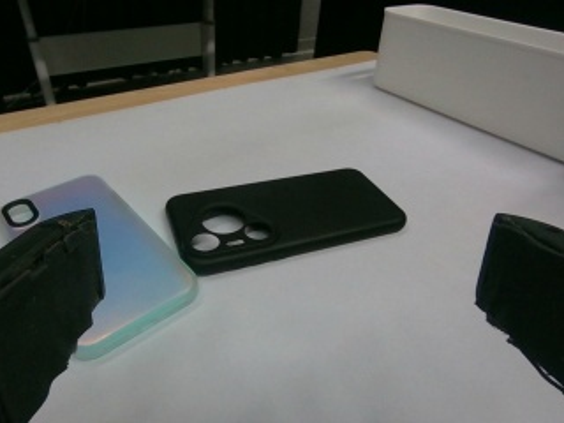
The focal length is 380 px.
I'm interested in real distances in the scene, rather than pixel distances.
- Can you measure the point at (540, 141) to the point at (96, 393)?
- Straight line: 43.4 cm.
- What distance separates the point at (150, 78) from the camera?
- Roughly 211.4 cm.
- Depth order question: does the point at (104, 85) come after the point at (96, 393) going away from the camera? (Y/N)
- Y
